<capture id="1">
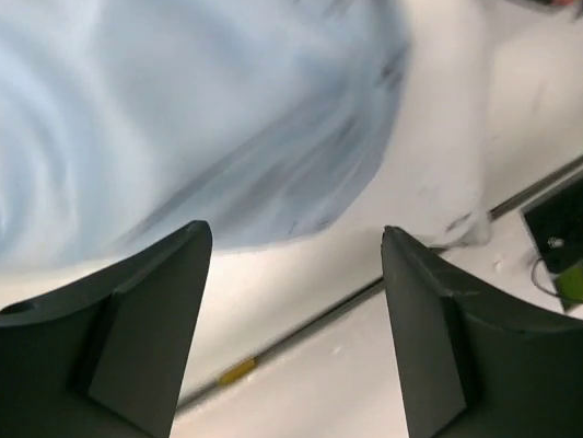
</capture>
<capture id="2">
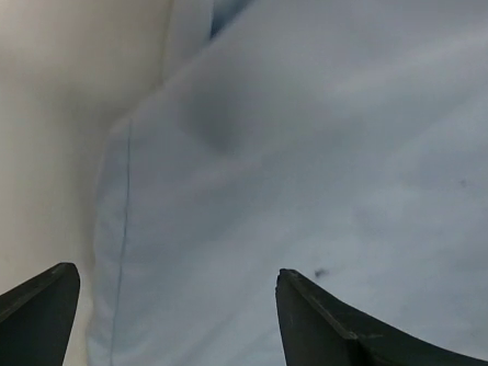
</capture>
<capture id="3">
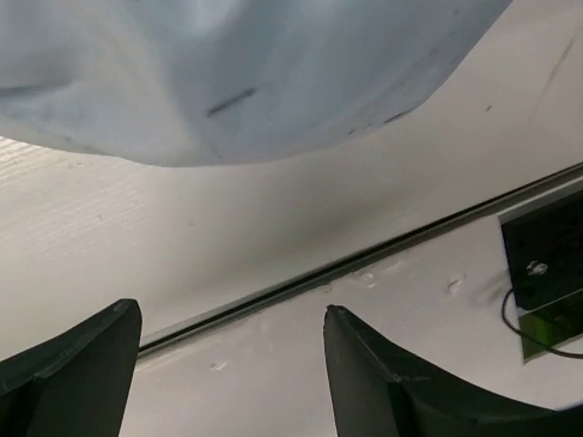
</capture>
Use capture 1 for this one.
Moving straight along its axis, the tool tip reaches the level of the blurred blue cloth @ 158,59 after 7.0 cm.
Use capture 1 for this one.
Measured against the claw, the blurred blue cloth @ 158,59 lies left.
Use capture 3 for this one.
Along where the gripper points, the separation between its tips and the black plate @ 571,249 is 14.0 cm.
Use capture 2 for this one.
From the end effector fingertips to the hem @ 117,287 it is 9.4 cm.
